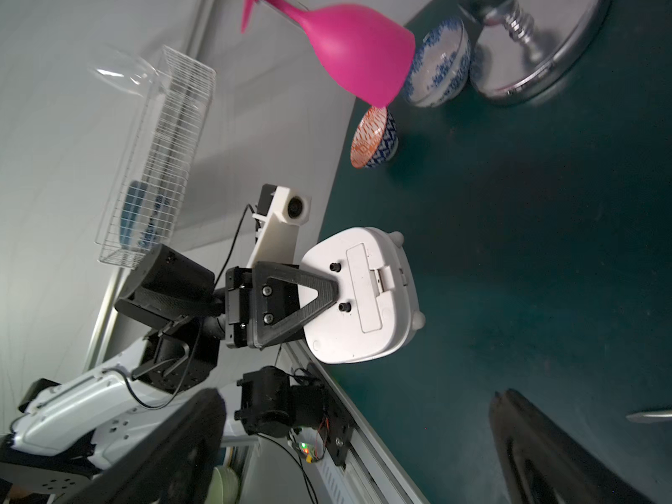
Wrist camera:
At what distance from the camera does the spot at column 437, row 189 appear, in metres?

Around 0.404 metres.

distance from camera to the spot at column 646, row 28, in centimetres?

Around 23.3 centimetres.

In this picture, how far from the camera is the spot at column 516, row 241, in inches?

Around 11.2 inches.

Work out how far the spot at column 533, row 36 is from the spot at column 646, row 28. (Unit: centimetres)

Around 9.6 centimetres.

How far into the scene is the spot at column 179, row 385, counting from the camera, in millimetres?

Around 307 millimetres.

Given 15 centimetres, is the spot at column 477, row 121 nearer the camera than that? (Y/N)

N.

